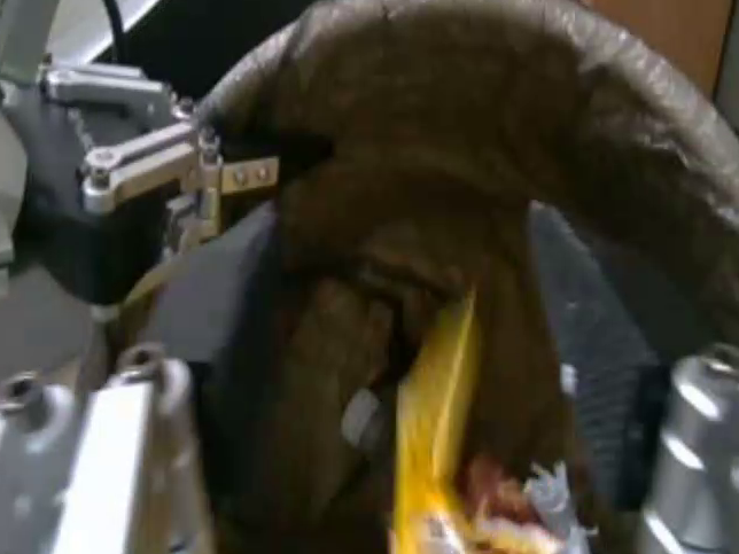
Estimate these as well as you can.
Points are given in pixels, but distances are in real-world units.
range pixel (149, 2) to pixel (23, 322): 0.348 metres
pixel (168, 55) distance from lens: 0.690 metres
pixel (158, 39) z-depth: 0.674 metres
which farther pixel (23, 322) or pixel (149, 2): Pixel (23, 322)
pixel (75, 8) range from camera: 0.555 metres
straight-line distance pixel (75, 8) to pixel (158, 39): 0.127 metres
